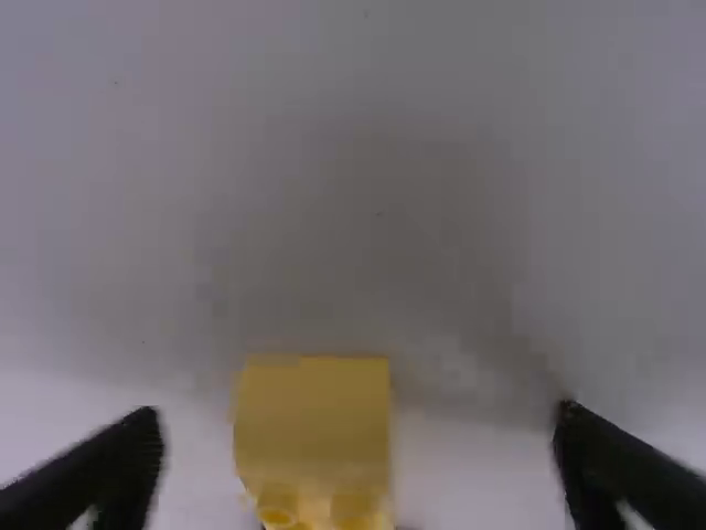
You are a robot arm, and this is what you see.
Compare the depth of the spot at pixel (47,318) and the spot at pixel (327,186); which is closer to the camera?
the spot at pixel (327,186)

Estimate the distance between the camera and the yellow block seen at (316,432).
8.7 centimeters

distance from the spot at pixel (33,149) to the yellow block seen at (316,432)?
7.2 centimeters

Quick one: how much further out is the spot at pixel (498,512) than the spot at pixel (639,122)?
6.7 centimeters

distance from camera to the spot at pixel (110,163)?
7.2 centimeters

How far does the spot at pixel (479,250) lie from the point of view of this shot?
7.4 centimeters

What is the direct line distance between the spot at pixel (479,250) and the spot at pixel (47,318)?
9.5 centimeters

